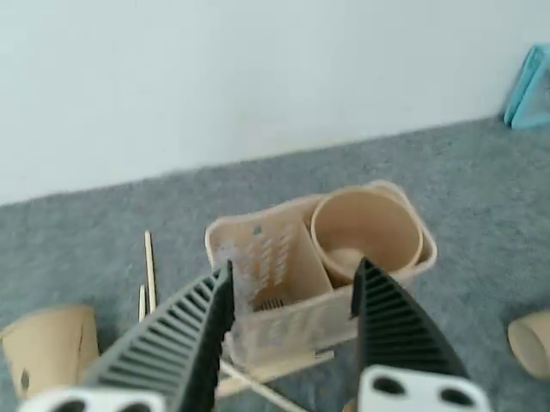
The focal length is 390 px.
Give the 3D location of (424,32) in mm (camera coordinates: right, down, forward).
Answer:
(172, -188, 431)

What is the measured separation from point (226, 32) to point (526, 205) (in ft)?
1.223

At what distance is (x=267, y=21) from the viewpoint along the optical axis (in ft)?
1.275

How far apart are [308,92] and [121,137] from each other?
0.227 metres

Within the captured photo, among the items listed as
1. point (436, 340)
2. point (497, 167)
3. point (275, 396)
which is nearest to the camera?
point (436, 340)

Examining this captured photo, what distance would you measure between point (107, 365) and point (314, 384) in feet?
0.952

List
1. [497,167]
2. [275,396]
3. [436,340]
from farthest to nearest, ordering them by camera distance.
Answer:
[497,167] → [275,396] → [436,340]

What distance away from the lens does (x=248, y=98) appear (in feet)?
1.499

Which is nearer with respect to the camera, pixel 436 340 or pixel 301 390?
pixel 436 340

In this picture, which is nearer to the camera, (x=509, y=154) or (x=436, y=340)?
(x=436, y=340)

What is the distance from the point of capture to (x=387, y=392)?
76mm

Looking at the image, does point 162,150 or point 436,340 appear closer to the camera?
point 436,340

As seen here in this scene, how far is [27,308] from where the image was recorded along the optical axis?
389 millimetres

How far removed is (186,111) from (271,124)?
107 millimetres

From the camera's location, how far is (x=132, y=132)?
1.518 ft

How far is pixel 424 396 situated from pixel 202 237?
38.4 centimetres

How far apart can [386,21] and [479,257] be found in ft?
0.862

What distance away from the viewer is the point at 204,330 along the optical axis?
0.094 m

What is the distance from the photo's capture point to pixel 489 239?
0.414 m

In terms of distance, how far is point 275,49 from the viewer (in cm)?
41.4

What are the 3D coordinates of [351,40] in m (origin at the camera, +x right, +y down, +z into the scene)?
(0.089, -0.175, 0.422)

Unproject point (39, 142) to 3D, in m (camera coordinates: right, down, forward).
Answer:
(-0.258, -0.070, 0.444)

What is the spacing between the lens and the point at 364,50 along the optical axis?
43.5cm
